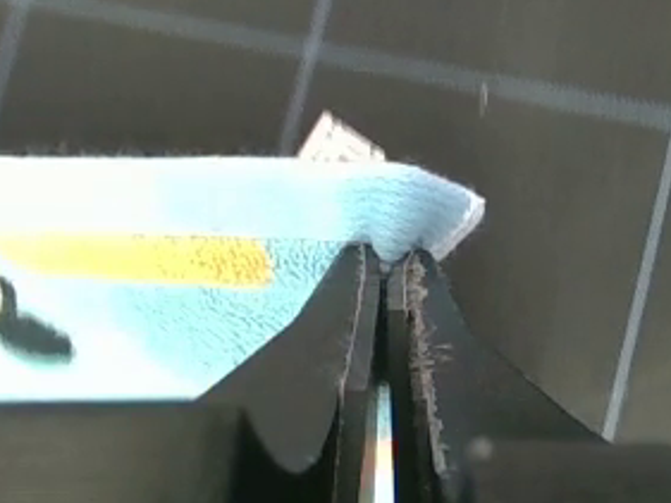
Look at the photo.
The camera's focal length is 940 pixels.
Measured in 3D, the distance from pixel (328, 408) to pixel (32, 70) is 25.2 centimeters.
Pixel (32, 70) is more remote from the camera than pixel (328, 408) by 22.1 centimeters.
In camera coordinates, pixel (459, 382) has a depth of 9.2 centimeters.
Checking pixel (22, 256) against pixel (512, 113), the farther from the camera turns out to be pixel (512, 113).
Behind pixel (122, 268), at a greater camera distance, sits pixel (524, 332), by 10.2 centimeters.
